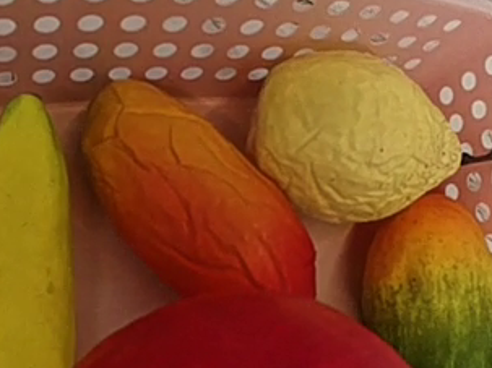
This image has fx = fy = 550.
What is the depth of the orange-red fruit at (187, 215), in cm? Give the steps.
True size ≈ 5.0 cm
Endpoints: (143, 261), (244, 156)
Apparent size = √((244 - 143)² + (261 - 156)²) = 146 px
Distance = focal length · true size / apparent size = 550 · 5.0 / 146 = 18.8 cm
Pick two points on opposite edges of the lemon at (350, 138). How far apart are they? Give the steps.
True size ≈ 7.3 cm
Endpoints: (279, 65), (412, 203)
Apparent size = √((412 - 279)² + (203 - 65)²) = 192 px
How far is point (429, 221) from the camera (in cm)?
21.1
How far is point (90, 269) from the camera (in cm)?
20.3
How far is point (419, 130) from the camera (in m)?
0.186
